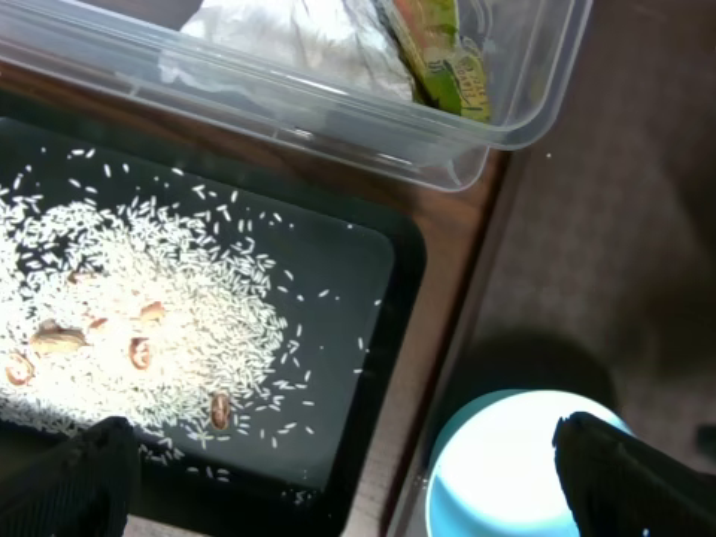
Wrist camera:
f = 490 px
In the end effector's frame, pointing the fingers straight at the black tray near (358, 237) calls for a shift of 0.9 cm right and 3.7 cm down.
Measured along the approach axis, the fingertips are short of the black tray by 19.4 cm.
